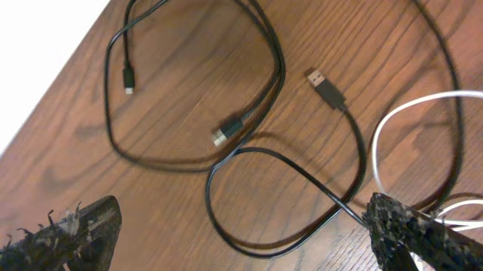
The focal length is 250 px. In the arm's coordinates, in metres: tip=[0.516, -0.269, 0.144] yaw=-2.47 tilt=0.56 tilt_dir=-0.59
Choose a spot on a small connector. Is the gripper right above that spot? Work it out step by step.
Small connector: pixel (230, 127)
Going straight down, the gripper lands at: (268, 184)
Offset right in the picture ~ -0.036 m
Offset up in the picture ~ 0.057 m
Picture right, in the arm's axes = (cos(yaw), sin(yaw)) = (cos(-2.47), sin(-2.47)) = (-0.783, -0.622)
Picture up, in the arm's axes = (-sin(yaw), cos(yaw)) = (0.622, -0.783)
Move = offset right * picture right + offset up * picture up = -0.036 * (-0.783, -0.622) + 0.057 * (0.622, -0.783) = (0.064, -0.022) m
Goal = tip + move = (0.516, -0.269) + (0.064, -0.022) = (0.580, -0.291) m
Length of the move = sqrt(0.064**2 + (-0.022)**2) = 0.068 m
Lined up (within 0.02 m)? 0.068 >= 0.02, so no
